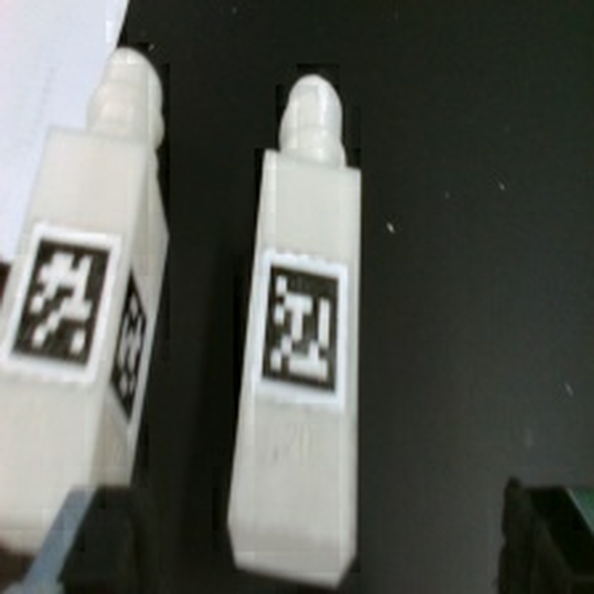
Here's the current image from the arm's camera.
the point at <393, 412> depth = 14 cm
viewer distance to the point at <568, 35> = 20 cm
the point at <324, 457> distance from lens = 10 cm
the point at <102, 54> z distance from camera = 17 cm
